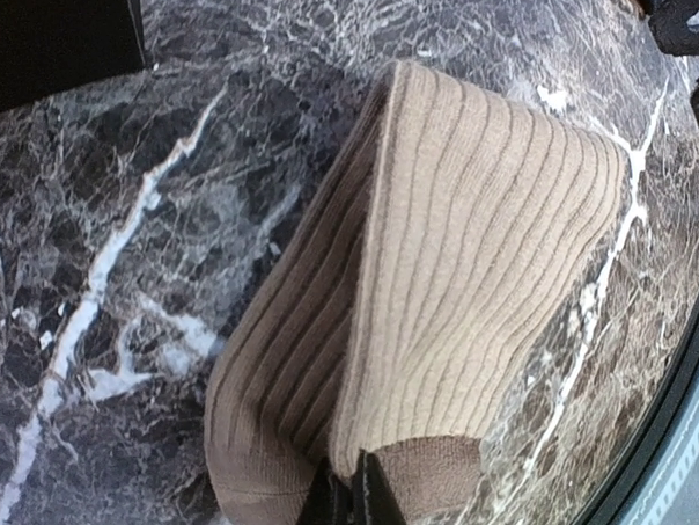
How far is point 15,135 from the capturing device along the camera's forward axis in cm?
8.1

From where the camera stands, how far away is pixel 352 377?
8.0cm

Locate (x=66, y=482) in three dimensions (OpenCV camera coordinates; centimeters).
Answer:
(-8.4, 6.6, 8.5)

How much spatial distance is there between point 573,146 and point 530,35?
0.277 ft

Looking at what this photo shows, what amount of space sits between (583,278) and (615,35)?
0.149 m

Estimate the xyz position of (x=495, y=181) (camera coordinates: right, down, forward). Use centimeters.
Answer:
(3.4, -1.9, 8.8)

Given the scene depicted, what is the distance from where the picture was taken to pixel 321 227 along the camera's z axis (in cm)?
10.2

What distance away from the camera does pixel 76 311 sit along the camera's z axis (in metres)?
0.089

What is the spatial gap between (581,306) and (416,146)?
0.380 ft

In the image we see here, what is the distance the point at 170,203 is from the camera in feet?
0.321

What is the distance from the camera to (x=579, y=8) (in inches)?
6.19

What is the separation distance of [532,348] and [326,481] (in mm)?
98

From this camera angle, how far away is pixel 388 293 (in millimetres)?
83

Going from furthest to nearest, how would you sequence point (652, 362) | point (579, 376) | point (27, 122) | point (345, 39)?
1. point (652, 362)
2. point (579, 376)
3. point (345, 39)
4. point (27, 122)

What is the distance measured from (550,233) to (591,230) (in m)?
0.016

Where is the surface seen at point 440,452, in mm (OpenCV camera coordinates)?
(28, 58, 110)

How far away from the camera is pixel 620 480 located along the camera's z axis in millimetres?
167

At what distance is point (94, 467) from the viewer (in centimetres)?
8.8

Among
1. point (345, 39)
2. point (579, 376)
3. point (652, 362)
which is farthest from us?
point (652, 362)

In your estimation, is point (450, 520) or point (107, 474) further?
point (450, 520)

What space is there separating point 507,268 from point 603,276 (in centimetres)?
9.1

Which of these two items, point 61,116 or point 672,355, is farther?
point 672,355

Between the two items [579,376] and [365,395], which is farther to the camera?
[579,376]
